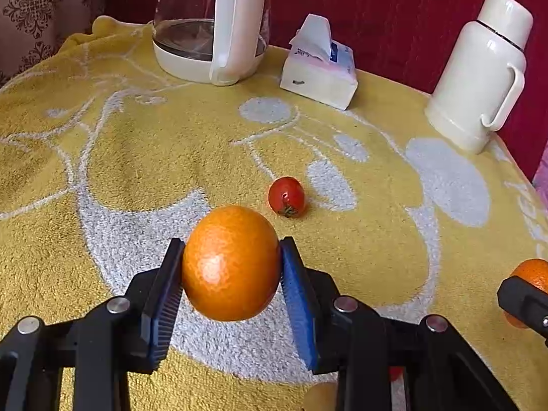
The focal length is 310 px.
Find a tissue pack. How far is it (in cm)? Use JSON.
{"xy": [319, 67], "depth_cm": 35.0}
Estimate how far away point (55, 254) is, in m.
0.17
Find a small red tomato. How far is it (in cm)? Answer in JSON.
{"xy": [286, 196], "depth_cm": 21.8}
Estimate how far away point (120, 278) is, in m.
0.17
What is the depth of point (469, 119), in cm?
35.2
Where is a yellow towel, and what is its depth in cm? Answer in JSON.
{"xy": [34, 162], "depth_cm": 22.3}
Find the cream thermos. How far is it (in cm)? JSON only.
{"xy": [481, 72], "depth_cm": 31.2}
